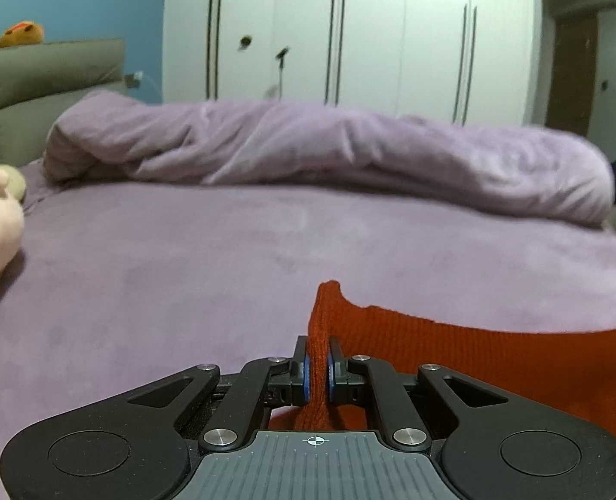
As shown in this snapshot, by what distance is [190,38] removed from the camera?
171.6 cm

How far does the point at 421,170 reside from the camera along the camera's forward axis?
620 millimetres

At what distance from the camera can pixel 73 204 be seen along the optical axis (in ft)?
1.958

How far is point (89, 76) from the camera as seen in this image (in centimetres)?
103.3

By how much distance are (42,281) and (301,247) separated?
391 millimetres

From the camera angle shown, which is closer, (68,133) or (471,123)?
(68,133)

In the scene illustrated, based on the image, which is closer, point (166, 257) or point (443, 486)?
point (443, 486)

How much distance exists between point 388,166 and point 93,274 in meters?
0.570

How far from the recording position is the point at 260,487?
46 mm

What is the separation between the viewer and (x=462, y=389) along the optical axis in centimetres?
8.3

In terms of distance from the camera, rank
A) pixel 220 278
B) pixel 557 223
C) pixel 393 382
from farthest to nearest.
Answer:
pixel 557 223 > pixel 220 278 > pixel 393 382

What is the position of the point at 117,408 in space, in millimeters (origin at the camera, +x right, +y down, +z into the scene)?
(-48, 39, 62)

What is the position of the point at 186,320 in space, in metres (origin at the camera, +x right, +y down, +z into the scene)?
(-0.126, 0.071, 0.310)

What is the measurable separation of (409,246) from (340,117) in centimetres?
34.3

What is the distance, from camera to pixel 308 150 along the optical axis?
2.091 ft

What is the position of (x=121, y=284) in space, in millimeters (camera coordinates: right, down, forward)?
(-235, 41, 355)

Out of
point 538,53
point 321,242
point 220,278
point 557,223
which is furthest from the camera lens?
point 538,53

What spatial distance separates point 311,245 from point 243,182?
0.305 meters

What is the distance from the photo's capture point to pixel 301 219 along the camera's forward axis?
0.533 meters

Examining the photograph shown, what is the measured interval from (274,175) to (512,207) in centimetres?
52.7

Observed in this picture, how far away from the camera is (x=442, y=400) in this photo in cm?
7.2

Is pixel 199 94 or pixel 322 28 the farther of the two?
pixel 199 94

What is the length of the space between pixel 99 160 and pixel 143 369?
709 mm
